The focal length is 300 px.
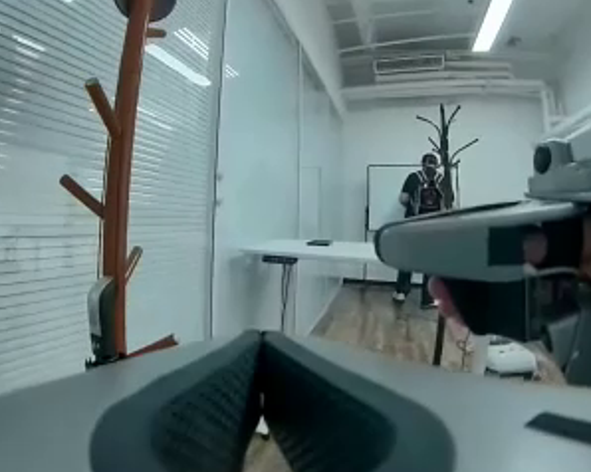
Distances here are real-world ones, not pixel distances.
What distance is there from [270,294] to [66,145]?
4.297 ft

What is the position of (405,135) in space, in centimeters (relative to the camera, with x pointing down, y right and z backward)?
(-127.0, 147.0, -371.2)

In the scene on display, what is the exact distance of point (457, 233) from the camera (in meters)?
0.15

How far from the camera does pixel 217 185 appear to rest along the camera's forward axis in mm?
1074

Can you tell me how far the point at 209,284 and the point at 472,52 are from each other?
4064mm

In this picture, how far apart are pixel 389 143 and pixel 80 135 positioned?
3.80 m

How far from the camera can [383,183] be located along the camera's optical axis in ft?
12.16

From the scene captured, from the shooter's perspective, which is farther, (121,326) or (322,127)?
(322,127)

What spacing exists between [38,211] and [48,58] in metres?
0.31

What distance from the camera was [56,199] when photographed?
19.42 inches

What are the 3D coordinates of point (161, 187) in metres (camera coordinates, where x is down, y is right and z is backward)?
(-0.133, -0.384, -0.797)

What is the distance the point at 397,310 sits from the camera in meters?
3.13

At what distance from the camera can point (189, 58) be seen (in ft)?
2.75

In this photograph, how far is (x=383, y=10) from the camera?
272.1 centimetres

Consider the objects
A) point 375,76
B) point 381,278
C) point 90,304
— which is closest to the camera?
point 90,304

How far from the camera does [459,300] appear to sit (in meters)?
0.19

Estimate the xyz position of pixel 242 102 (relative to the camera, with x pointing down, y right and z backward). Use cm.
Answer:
(-58.6, -22.4, -120.7)

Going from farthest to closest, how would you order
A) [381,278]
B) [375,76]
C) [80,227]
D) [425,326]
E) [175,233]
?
1. [381,278]
2. [375,76]
3. [425,326]
4. [175,233]
5. [80,227]

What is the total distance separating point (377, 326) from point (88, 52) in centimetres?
282.2

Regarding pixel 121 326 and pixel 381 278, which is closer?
pixel 121 326

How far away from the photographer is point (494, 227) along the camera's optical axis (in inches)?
5.37

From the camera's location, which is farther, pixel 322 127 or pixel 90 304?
pixel 322 127

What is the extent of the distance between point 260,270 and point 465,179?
3.21 m
